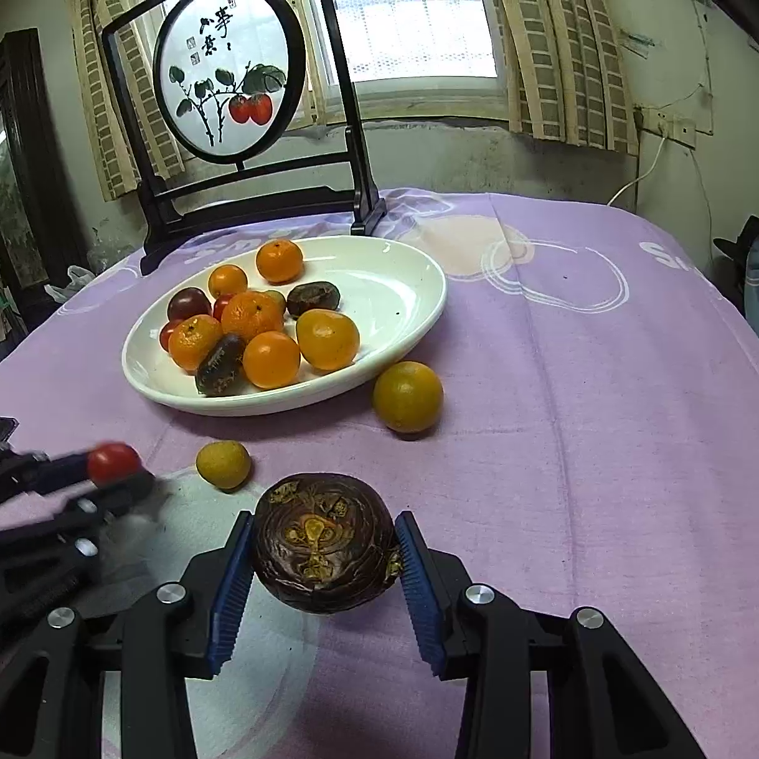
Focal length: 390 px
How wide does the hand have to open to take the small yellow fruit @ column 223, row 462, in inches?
1.1 inches.
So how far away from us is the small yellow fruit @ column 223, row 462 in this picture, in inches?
7.4 inches.
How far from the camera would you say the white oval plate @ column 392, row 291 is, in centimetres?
30.4 centimetres.
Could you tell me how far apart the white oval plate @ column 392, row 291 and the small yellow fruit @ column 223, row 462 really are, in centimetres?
20.4 centimetres.
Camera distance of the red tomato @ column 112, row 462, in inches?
6.8 inches.
